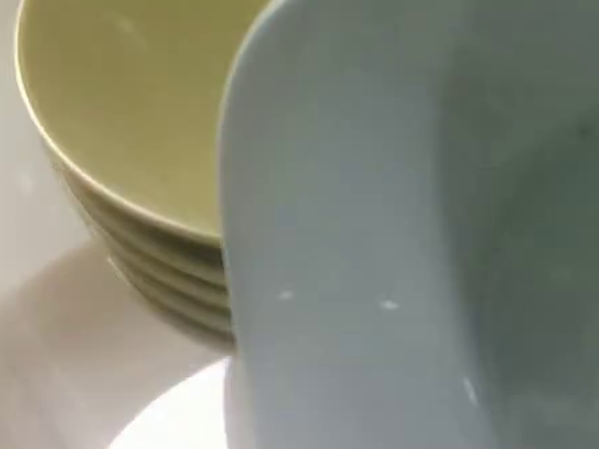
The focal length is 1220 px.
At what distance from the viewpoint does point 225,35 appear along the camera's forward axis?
1.545ft

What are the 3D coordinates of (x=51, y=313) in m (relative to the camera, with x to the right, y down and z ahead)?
(-0.098, 0.036, 0.526)

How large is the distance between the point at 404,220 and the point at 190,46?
1.010 ft

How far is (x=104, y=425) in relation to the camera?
0.480m

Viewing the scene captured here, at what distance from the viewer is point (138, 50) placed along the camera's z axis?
17.96 inches

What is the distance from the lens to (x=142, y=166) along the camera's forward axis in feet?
1.398

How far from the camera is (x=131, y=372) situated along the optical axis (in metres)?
0.493

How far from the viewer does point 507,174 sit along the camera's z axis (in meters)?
0.161

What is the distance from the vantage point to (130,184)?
415 millimetres

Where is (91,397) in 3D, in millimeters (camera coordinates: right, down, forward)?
(-77, 65, 491)

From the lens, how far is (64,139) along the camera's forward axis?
398 millimetres

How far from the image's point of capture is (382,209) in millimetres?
169

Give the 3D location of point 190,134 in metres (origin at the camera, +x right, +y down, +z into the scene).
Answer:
(-0.038, -0.032, 0.450)
